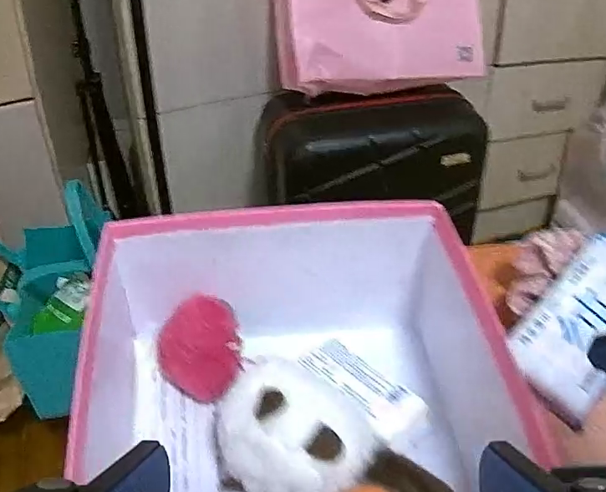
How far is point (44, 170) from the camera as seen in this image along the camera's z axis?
3.709ft

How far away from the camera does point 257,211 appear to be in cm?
36.7

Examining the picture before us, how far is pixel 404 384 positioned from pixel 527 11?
0.988m

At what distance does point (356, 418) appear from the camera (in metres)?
0.319

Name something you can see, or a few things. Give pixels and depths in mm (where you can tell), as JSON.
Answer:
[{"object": "pink box", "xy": [265, 218], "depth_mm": 370}, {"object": "strawberry", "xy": [198, 349], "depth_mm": 373}, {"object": "panda", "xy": [303, 429], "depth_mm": 297}, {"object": "leaflet", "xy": [361, 379]}, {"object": "tissue pack", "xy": [578, 325]}]

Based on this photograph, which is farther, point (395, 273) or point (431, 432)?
point (395, 273)

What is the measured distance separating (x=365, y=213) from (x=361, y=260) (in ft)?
0.114

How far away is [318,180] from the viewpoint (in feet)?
3.091

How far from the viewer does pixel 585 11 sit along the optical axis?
1158 millimetres

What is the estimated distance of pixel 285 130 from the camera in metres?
0.946

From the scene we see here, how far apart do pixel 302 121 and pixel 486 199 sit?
63.9cm

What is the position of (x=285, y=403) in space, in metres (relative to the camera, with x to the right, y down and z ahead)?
(-0.009, 0.078, 0.303)

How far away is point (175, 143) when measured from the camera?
106.3 centimetres

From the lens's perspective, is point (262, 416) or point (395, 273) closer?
point (262, 416)

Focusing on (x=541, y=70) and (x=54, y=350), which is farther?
(x=541, y=70)

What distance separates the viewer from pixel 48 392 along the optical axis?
0.899m

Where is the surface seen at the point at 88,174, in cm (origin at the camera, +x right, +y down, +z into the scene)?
(-46.4, -16.0, 129.5)

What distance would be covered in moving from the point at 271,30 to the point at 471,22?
327 millimetres
